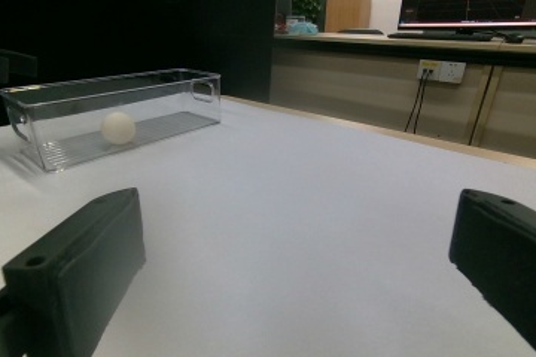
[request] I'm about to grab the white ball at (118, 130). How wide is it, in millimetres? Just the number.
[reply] 36
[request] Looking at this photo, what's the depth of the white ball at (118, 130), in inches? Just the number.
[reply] 14.9
